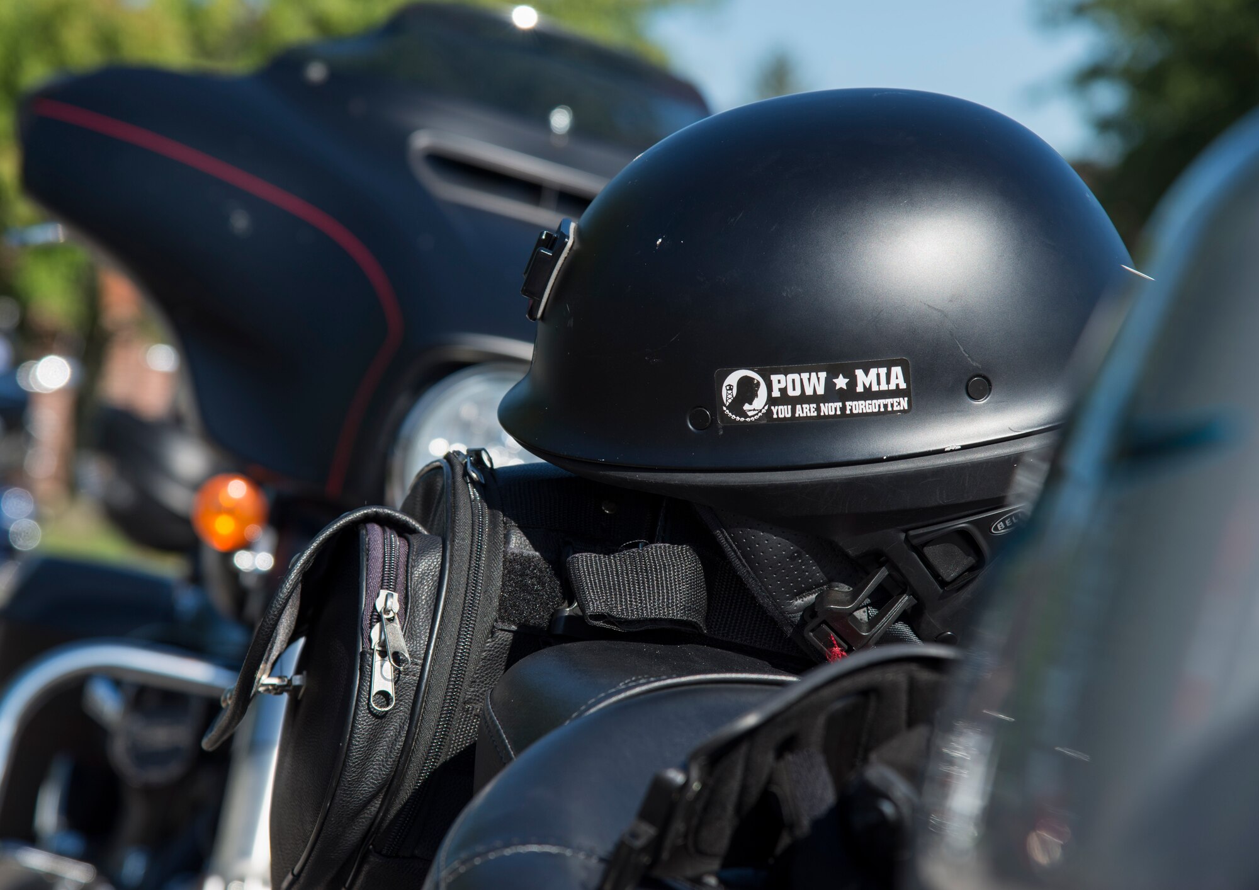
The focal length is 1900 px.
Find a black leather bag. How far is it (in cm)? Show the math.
Pixel: (454, 645)
Opposite edges: (273, 787), (661, 499)
Span in pixels = √((661 − 273)² + (787 − 499)²) = 483 px
Physical span ≈ 20.1 cm
Depth = focal length × physical span / span in pixels = 1900 × 20.1 / 483 = 79.1 cm
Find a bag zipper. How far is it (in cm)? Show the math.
Pixel: (458, 654)
Opposite edges: (394, 851), (473, 458)
Span in pixels = √((473 − 394)² + (851 − 458)²) = 401 px
Physical span ≈ 16.6 cm
Depth = focal length × physical span / span in pixels = 1900 × 16.6 / 401 = 78.7 cm
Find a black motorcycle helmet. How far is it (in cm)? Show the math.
Pixel: (821, 337)
Opposite edges: (508, 392), (1128, 261)
Span in pixels = √((1128 − 508)² + (392 − 261)²) = 634 px
Physical span ≈ 27.1 cm
Depth = focal length × physical span / span in pixels = 1900 × 27.1 / 634 = 81.2 cm
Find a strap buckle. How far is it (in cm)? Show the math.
Pixel: (850, 618)
Opposite edges: (804, 642), (908, 593)
Span in pixels = √((908 − 804)² + (642 − 593)²) = 115 px
Physical span ≈ 4.9 cm
Depth = focal length × physical span / span in pixels = 1900 × 4.9 / 115 = 81.0 cm
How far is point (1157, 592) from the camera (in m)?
0.483
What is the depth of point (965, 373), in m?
0.805
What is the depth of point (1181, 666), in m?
0.478
